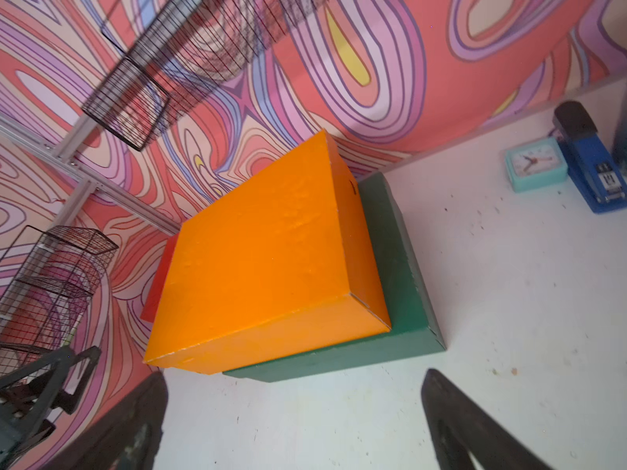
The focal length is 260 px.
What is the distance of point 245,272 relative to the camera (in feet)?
1.069

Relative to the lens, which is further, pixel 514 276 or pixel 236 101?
pixel 236 101

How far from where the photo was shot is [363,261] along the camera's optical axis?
31.4cm

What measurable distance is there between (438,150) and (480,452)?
57.0 centimetres

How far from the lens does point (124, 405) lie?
0.073m

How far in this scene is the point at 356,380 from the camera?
0.426 metres

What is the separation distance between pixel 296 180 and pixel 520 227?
1.113 feet

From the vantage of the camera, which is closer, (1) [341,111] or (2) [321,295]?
(2) [321,295]

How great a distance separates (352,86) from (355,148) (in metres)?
0.134

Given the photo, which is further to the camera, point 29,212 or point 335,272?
point 29,212

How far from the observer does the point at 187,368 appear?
0.389m

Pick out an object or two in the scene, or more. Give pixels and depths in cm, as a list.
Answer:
- small clock (535,163): 41.2 cm
- blue stapler (588,159): 37.0 cm

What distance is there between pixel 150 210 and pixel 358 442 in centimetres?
83.8

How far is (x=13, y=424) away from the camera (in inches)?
9.42

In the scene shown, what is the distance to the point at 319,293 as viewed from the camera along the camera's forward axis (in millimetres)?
253

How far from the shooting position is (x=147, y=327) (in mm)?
764

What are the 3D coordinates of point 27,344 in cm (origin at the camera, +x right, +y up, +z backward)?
(-62.3, -22.3, -53.1)

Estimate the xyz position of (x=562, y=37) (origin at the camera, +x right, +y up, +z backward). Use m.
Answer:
(0.376, 0.280, -0.426)
